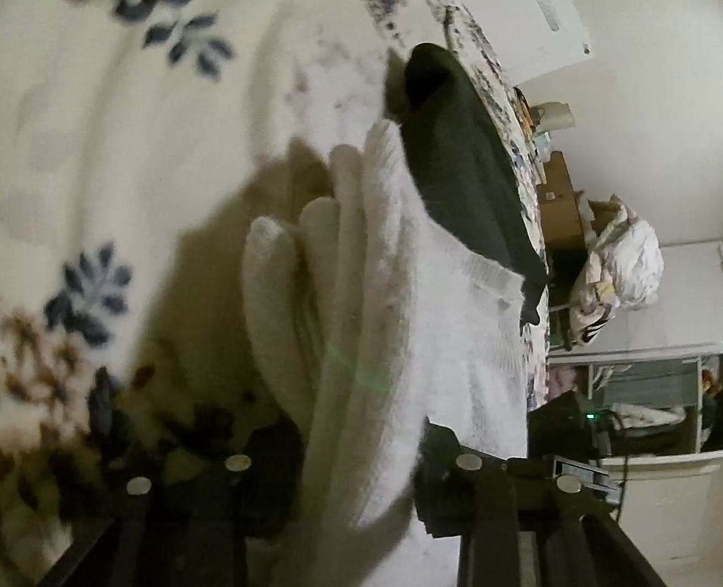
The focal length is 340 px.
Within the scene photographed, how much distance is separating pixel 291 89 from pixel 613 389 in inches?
153.61

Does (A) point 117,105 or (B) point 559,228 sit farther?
(B) point 559,228

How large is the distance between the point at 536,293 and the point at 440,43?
0.425 meters

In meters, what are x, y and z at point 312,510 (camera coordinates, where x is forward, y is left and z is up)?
(0.077, 0.013, -0.059)

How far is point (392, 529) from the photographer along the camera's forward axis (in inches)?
3.00

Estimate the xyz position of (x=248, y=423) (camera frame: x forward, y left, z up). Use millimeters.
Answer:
(126, 46, -54)

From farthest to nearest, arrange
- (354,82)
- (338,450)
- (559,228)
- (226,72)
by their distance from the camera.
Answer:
(559,228) > (354,82) > (226,72) > (338,450)

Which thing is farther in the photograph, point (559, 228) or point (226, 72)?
point (559, 228)

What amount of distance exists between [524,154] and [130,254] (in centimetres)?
95.8

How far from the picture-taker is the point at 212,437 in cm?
11.2

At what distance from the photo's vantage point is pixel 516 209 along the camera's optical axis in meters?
0.388

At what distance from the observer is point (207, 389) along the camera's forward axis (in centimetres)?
11.4

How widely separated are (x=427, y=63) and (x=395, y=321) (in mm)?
290

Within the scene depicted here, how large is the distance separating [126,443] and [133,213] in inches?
3.17

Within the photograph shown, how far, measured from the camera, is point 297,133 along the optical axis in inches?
6.50

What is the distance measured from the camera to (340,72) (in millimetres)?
203

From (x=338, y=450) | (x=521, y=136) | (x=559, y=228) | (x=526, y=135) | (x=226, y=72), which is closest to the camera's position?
(x=338, y=450)

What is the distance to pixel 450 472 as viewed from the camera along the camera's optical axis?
7.6cm

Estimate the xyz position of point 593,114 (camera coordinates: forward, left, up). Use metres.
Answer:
(1.277, -1.227, 0.961)

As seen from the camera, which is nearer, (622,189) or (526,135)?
(526,135)

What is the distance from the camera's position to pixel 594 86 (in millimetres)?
1126

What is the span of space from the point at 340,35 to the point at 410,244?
0.224 m

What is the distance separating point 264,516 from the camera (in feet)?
0.206
